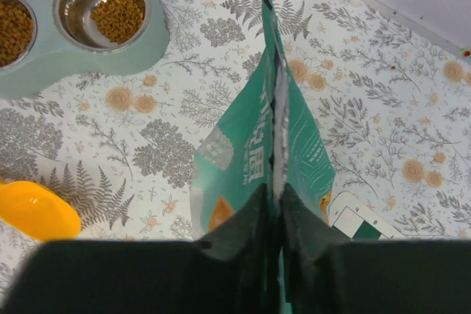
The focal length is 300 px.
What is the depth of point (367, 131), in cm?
50.7
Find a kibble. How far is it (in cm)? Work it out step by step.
Location: (116, 14)
Edge pixels: (101, 33), (134, 0)
Size in the image = √((134 − 101)² + (33 − 0)²) = 47 px
Physical size ≈ 7.4 cm
Distance = focal length × physical size ÷ size in the image = 300 × 7.4 ÷ 47 = 47.2 cm
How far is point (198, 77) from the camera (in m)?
0.486
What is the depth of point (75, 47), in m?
0.418
